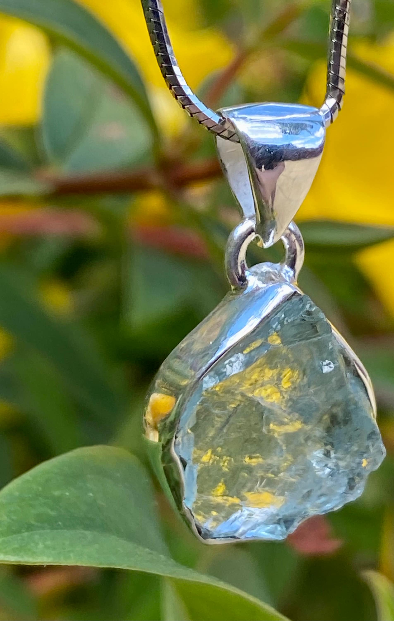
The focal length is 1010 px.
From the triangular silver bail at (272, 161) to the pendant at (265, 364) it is 1.1 cm.
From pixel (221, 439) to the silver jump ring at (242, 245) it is 1.2 cm.
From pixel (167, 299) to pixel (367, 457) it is 2.9 cm.
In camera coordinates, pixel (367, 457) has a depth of 5.8 cm.
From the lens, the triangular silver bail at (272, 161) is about 5.7 cm away.
